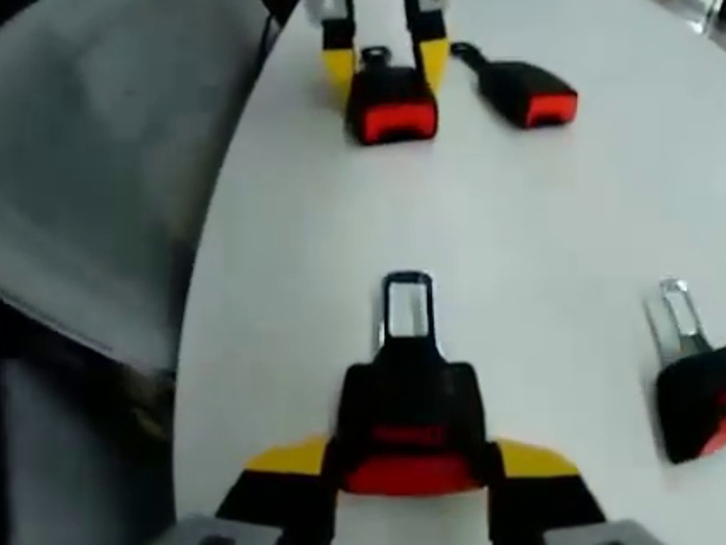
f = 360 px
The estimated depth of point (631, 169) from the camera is 0.192 m.
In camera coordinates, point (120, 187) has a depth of 0.160 m.
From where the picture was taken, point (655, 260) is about 0.153 m away.
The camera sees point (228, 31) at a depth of 0.293 m.
